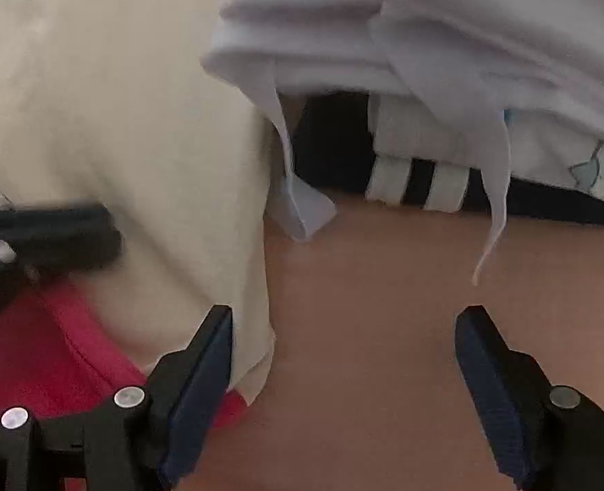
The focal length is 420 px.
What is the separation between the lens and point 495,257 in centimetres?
13.3

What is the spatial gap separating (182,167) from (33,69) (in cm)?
15.4

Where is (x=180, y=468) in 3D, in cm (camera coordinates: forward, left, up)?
(7.4, 2.5, -4.5)

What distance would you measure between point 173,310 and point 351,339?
6.6 centimetres

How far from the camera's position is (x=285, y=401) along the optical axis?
13.0cm

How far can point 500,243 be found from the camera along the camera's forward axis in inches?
5.31

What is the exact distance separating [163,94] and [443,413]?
175 mm

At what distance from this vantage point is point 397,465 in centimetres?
11.7

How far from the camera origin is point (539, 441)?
0.069 meters

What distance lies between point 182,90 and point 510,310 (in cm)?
16.4

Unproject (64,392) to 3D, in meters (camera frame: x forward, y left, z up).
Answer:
(0.136, 0.092, -0.058)

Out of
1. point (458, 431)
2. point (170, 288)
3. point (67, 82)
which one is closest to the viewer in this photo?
point (458, 431)

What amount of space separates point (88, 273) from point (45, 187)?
2.30 inches

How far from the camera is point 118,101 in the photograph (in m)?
0.186

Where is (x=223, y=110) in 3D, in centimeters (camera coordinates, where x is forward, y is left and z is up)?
(16.9, 3.4, 5.6)

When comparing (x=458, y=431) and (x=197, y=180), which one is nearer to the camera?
(x=458, y=431)

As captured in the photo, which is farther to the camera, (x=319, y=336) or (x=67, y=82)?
(x=67, y=82)

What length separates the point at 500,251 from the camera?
0.439 feet

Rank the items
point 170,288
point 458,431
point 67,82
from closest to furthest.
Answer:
point 458,431
point 170,288
point 67,82

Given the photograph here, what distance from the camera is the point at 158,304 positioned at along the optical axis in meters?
0.152

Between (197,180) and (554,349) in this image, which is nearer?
(554,349)

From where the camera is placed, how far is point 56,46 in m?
0.217

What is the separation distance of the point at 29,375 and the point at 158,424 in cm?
10.5
